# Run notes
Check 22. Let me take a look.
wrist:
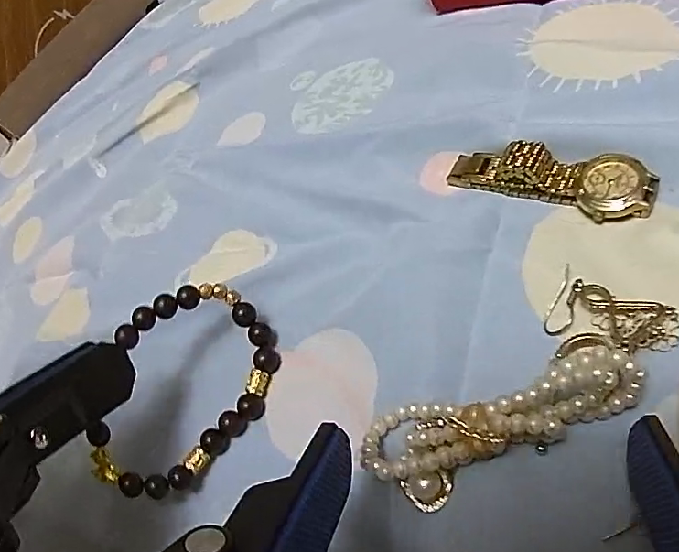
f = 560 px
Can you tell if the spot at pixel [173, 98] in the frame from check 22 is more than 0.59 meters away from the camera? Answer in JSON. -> {"answer": false}
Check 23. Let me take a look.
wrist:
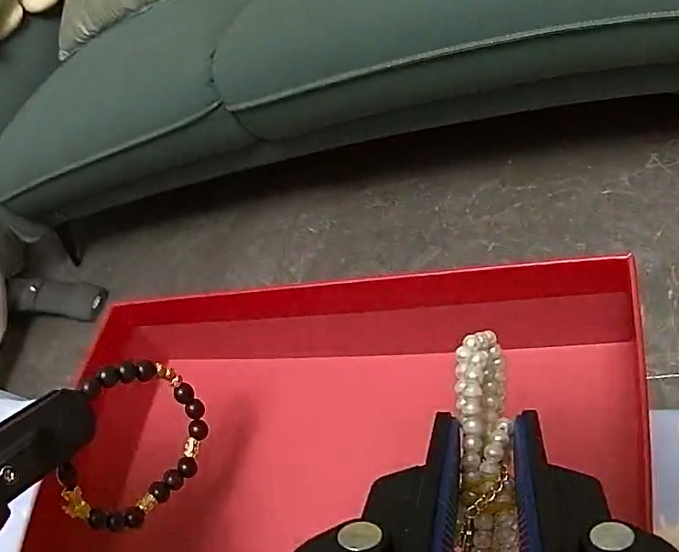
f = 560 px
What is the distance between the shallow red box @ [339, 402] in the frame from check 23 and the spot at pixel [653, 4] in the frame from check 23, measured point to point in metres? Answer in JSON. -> {"answer_m": 0.507}
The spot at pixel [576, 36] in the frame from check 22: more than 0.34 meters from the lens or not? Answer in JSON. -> {"answer": false}
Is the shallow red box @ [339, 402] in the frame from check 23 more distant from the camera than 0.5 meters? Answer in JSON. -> {"answer": false}
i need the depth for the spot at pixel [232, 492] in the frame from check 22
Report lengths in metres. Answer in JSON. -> {"answer_m": 0.158}
